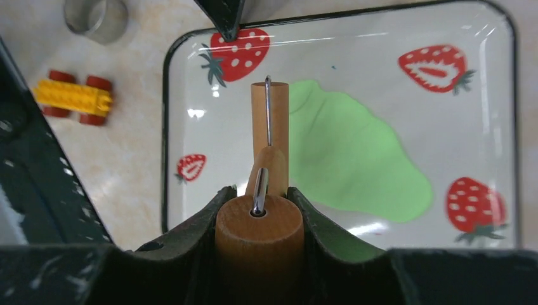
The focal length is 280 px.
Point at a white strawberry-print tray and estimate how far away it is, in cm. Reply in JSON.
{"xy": [398, 73], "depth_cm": 27.6}
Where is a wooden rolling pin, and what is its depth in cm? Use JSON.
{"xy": [258, 225], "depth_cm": 8.7}
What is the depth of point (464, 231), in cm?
25.9
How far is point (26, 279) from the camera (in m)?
0.03
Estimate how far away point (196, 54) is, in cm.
32.9
